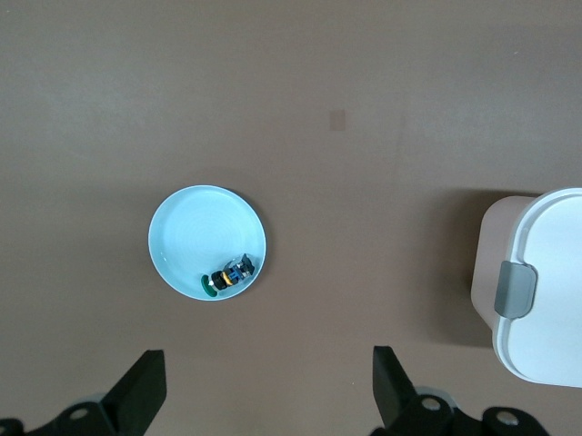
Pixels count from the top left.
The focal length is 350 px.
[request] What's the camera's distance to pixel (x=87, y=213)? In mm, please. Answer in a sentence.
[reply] Pixel (x=87, y=213) has a depth from the camera of 566 millimetres.
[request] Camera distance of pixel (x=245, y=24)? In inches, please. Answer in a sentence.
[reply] The distance from the camera to pixel (x=245, y=24) is 19.7 inches.
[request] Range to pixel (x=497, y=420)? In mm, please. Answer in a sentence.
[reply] Pixel (x=497, y=420) sits 94 millimetres from the camera.
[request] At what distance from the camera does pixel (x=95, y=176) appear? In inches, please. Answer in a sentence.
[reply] Pixel (x=95, y=176) sits 21.8 inches from the camera.
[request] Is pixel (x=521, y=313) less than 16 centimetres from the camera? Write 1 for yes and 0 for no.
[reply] 0
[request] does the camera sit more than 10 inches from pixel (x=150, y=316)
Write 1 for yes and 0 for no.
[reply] 1
